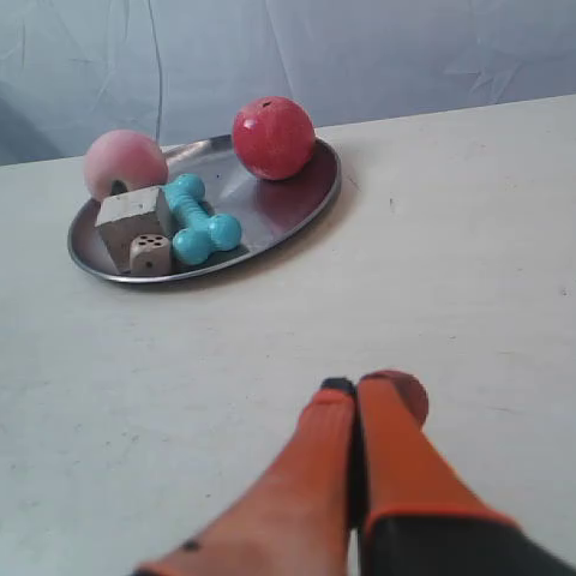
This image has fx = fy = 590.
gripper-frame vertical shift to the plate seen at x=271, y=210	7.4 centimetres down
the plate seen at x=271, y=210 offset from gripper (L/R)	7.6 centimetres left
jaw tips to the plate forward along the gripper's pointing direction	42.8 centimetres
